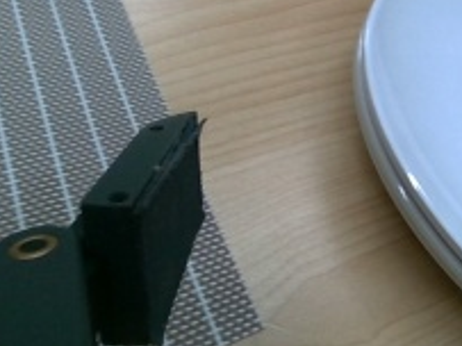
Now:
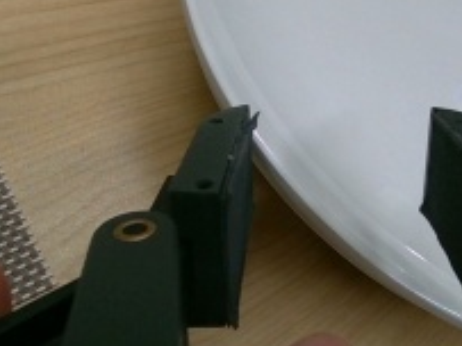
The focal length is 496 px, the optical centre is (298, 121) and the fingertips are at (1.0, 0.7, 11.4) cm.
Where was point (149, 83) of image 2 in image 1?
[324, 164]
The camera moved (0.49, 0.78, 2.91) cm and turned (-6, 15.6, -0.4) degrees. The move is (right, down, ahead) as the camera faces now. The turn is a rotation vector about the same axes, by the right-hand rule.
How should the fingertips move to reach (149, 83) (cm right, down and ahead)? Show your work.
Same point in image 1: (324, 164)
Lens distortion: small
Corrected for the turn = (324, 164) rotated by (6, -15.6, 0.4) degrees = (187, 112)
Shift in x = 187 − 149 = 38 px
Pixels from centre = 187 − 298 = -111 px
Depth = (focal length × move right − pixels from centre × move ahead) ÷ shift = (496 × 0.49 − (-111) × 2.91) ÷ 38 = (243.04 − (-323.01)) ÷ 38 = 566.05 ÷ 38 = 14.9 cm
Right of the camera = (x − centre x) × depth ÷ focal length = (149 − 298) × 14.9 ÷ 496 = -4.5 cm
Down from the camera = (y − centre y) × depth ÷ focal length = (83 − 121) × 14.9 ÷ 496 = -1.1 cm
Offset = (right, down, depth) − fingertips = (-4.5, -1.1, 14.9) − (1.0, 0.7, 11.4) = (-5.5, -1.8, 3.5) cm
Is that point where the fingertips would close? no
